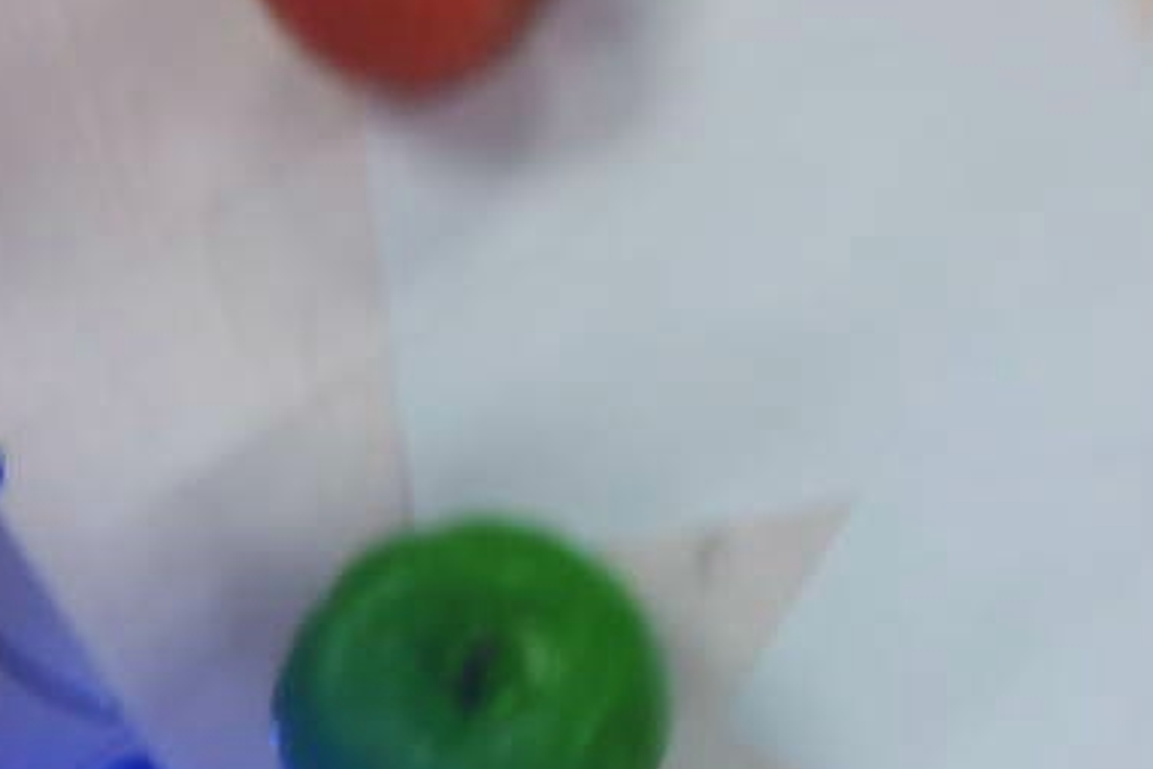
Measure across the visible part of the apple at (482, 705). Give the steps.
Physical span: about 7.5 cm
Edges: (281, 739), (663, 676)
Apparent span = sqrt((663 - 281)^2 + (739 - 676)^2) = 387 px
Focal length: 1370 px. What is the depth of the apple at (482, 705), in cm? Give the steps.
Distance from the camera = focal length * physical span / apparent span = 1370 * 7.5 / 387 = 26.6 cm
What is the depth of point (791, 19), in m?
0.380
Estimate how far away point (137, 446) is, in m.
0.352
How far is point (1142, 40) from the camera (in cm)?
37.3
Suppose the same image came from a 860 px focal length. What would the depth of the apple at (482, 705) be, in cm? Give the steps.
Distance from the camera = focal length * physical span / apparent span = 860 * 7.5 / 387 = 16.7 cm
